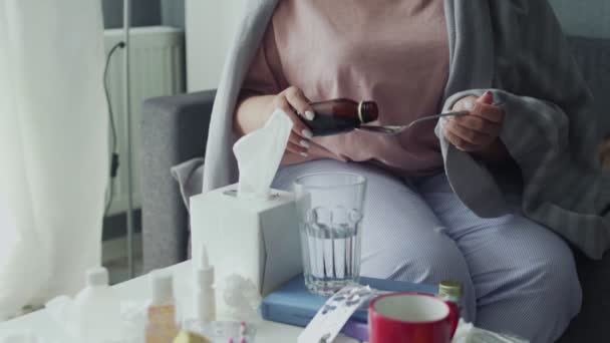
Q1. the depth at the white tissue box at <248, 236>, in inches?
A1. 55.7 inches

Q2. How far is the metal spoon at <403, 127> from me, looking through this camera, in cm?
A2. 160.9 centimetres

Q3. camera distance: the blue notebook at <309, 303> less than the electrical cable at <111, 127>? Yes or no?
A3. yes

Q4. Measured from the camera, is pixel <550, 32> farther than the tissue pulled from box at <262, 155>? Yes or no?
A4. yes

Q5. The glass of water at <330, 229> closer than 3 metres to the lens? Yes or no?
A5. yes

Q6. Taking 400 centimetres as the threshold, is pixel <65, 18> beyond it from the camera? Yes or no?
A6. no

